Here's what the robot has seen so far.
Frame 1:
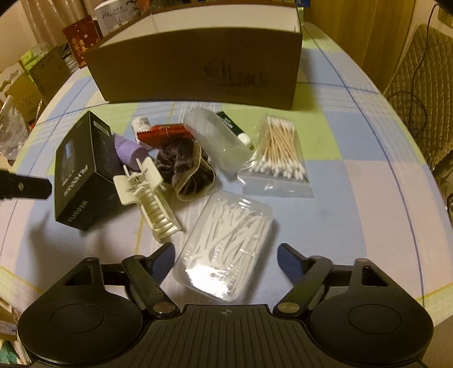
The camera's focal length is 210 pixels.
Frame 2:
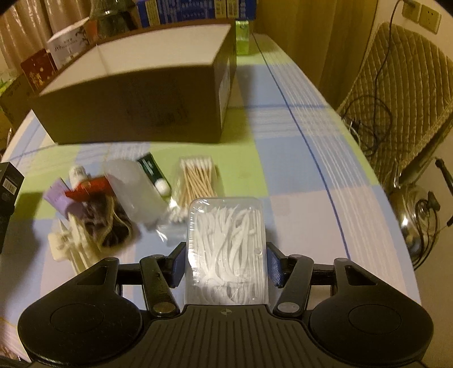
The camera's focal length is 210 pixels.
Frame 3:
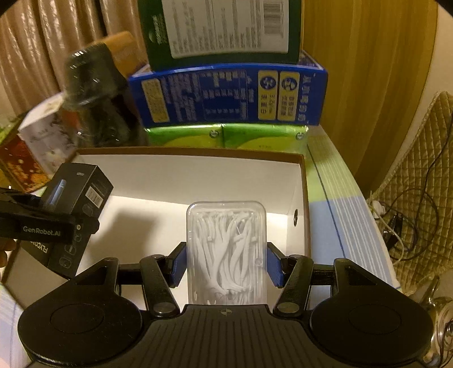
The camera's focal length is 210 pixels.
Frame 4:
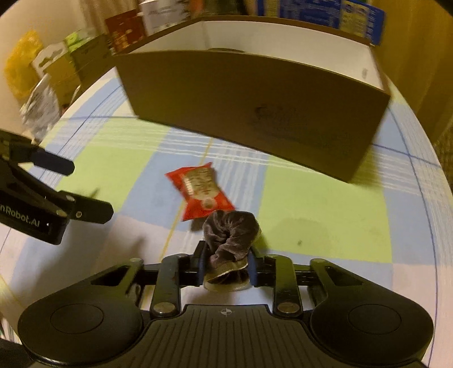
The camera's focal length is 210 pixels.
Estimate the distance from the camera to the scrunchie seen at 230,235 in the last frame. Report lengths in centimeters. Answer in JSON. {"estimate_cm": 13.0}
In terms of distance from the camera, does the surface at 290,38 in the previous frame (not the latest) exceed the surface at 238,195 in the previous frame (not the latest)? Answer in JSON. {"estimate": false}
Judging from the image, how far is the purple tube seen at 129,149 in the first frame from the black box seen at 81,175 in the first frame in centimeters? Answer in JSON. {"estimate_cm": 6.7}
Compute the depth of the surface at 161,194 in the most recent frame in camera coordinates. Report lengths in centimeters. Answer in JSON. {"estimate_cm": 22.5}
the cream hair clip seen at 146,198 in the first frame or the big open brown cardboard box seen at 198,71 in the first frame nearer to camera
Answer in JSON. {"estimate": "cream hair clip"}
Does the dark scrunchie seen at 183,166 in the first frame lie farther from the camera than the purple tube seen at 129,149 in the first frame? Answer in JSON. {"estimate": false}
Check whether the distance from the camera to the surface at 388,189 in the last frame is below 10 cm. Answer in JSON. {"estimate": false}
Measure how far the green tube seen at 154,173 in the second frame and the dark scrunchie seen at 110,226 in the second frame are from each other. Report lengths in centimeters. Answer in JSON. {"estimate_cm": 9.0}
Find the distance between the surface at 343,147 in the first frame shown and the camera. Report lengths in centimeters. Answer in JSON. {"estimate_cm": 23.5}
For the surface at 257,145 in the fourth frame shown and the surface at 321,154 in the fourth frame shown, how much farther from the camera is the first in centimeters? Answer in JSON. {"estimate_cm": 4.0}
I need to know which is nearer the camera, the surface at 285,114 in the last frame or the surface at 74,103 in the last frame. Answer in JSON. {"estimate": "surface at 285,114 in the last frame"}
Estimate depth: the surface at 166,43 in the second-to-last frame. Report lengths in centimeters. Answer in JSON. {"estimate_cm": 21.7}
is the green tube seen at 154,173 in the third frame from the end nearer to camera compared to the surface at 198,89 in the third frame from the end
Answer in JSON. {"estimate": false}
